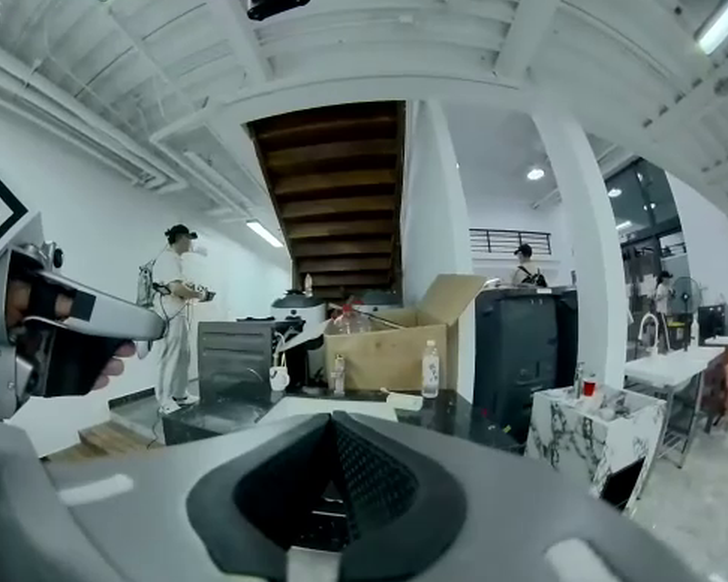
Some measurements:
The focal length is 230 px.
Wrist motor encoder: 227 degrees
Operator: What distance is the bottle at 429,367 from the camera at? [metres] Roughly is fine. Answer in JSON.
Robot: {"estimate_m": 0.9}
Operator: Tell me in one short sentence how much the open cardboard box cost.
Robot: I can't tell what the box cost from a photo.
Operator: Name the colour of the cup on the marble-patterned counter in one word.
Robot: Red
Operator: Give me the difference in range between the point at 358,199 and the point at 351,323, the first being farther. [metres] Roughly is fine. Answer in JSON.
Robot: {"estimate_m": 0.9}
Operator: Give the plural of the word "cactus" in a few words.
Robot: Cacti or cactuses
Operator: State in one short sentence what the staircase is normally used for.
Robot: It is used for walking up or down between floors.
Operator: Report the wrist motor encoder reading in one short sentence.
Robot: The wrist motor encoder reads 227 degrees.
Operator: Depth to the spot at 403,400, please. [metres] Roughly is fine. Answer in JSON.
Robot: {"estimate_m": 0.8}
